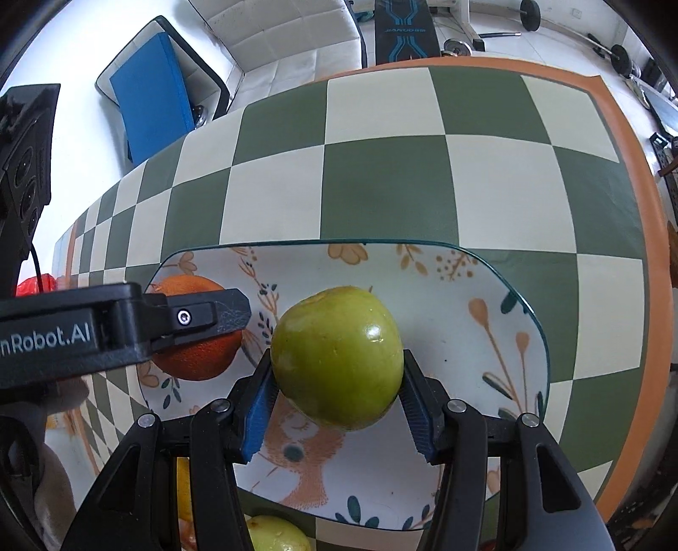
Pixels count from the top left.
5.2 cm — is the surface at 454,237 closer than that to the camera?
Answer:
No.
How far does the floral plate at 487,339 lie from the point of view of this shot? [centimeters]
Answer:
It's about 10.6 cm away.
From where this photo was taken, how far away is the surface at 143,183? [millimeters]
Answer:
224 mm, roughly.
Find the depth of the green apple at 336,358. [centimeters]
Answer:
Its depth is about 8.2 cm.
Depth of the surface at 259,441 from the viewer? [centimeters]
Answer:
Depth: 7.5 cm.
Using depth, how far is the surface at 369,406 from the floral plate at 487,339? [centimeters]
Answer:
It's about 6.4 cm.
